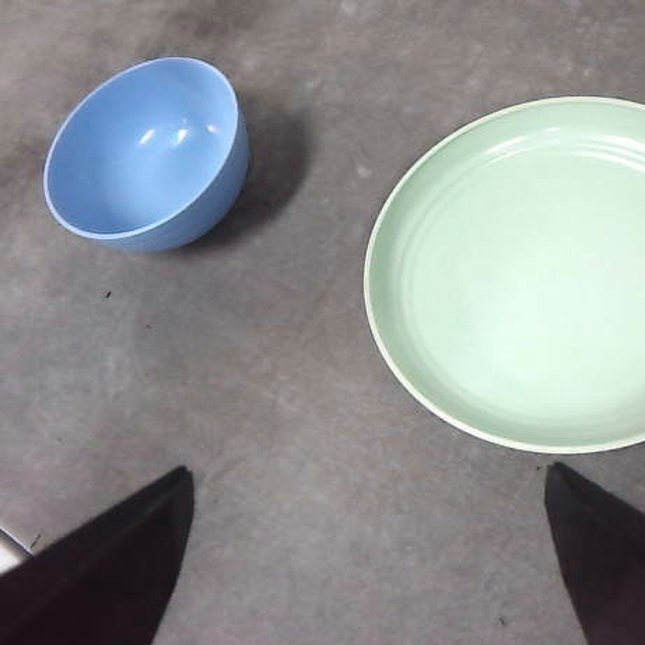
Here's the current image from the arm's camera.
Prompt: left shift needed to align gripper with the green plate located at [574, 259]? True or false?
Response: false

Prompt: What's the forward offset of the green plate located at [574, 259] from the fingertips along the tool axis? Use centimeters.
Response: 22.8

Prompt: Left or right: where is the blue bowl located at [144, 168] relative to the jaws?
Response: left

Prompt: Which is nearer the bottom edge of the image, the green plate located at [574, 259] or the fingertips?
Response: the fingertips

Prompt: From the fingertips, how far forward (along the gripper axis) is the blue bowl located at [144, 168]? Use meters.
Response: 0.353

